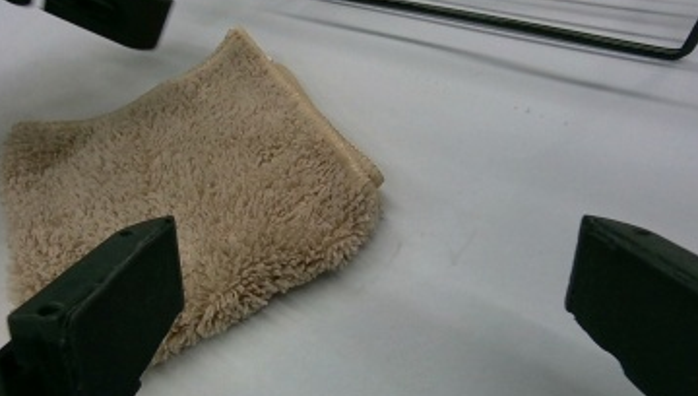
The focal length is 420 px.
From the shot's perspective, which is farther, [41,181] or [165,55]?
[165,55]

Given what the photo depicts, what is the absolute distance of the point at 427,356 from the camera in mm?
122

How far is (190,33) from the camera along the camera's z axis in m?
0.258

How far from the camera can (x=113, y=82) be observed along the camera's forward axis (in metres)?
0.241

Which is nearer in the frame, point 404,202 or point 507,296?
point 507,296

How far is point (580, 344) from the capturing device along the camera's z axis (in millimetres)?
118

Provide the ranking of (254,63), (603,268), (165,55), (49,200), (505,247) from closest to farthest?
(603,268)
(505,247)
(49,200)
(254,63)
(165,55)

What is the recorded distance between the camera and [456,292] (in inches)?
5.22

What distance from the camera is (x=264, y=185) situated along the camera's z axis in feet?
0.500

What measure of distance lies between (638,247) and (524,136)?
9.8 cm

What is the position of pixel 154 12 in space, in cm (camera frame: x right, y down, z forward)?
(-7.4, -7.0, 15.6)

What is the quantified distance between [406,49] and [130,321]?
7.26 inches

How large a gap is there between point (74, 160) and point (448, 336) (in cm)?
16.7

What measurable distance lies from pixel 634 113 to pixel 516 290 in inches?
3.59

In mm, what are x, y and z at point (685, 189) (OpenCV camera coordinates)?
(111, -3, 142)

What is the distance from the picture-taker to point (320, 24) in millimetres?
240

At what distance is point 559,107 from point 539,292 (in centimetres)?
8.3

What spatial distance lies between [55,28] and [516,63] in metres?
0.315

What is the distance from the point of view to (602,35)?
0.195 meters

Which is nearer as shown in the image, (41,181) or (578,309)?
(578,309)

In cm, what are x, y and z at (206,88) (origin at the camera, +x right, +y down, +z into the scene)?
(-6.7, -5.1, 19.5)

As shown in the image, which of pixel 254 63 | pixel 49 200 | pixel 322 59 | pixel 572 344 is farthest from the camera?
pixel 322 59

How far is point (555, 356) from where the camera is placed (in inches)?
4.61
